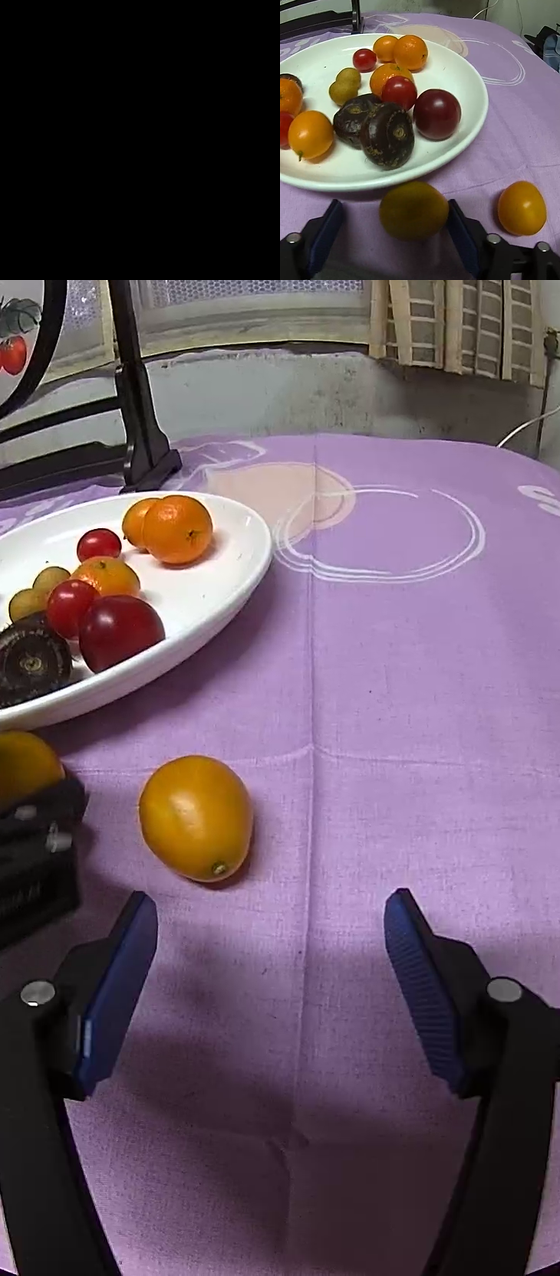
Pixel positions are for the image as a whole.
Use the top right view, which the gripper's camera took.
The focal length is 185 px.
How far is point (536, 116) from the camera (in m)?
0.17
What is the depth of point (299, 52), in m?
0.21
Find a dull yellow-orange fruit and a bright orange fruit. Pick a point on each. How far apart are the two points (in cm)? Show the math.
Dull yellow-orange fruit: at (413, 210), depth: about 9.4 cm
Bright orange fruit: at (522, 207), depth: about 9.3 cm
Difference in the image plane: about 7.2 cm
Depth difference = 9.4 - 9.3 = 0.1 cm
Straight-line distance = sqrt(difference in the image plane^2 + depth difference^2) = sqrt(7.2^2 + 0.1^2) = 7.2 cm
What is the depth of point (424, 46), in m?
0.20
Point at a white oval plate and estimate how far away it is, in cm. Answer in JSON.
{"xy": [468, 131], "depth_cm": 12.1}
